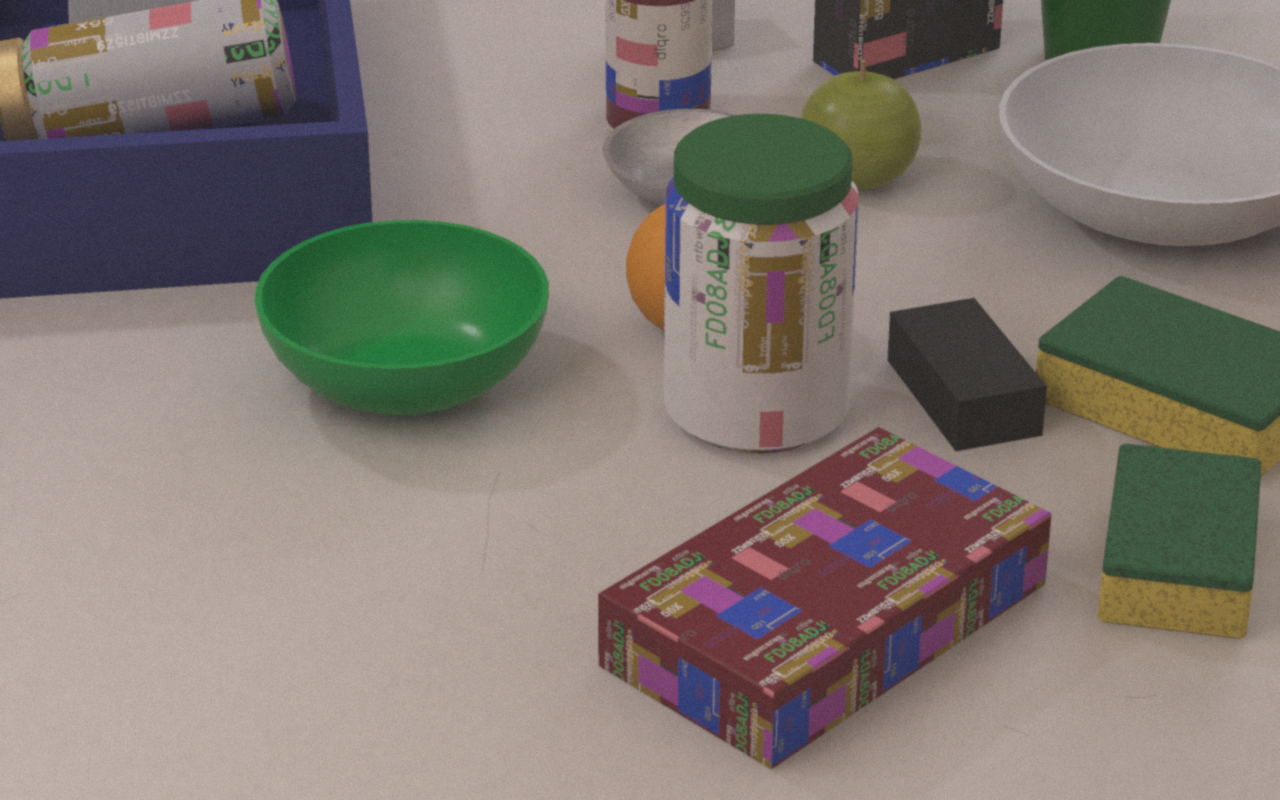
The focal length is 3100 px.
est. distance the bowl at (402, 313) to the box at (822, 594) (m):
0.31
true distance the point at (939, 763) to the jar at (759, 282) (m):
0.23
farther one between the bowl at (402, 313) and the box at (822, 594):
bowl
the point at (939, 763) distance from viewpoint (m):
1.15
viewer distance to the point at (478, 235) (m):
1.40
